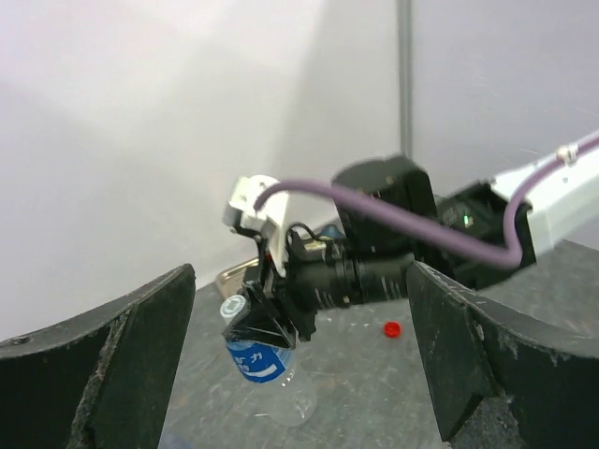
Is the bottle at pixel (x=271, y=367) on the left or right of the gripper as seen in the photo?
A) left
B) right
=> A) left
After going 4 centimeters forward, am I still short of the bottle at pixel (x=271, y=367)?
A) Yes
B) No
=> A) Yes
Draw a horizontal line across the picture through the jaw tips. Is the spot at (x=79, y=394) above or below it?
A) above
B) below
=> B) below
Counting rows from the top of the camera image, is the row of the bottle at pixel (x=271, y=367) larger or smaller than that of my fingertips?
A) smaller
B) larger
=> B) larger
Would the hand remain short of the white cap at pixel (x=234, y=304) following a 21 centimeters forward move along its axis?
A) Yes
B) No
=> B) No
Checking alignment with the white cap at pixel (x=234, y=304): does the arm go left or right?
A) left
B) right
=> A) left
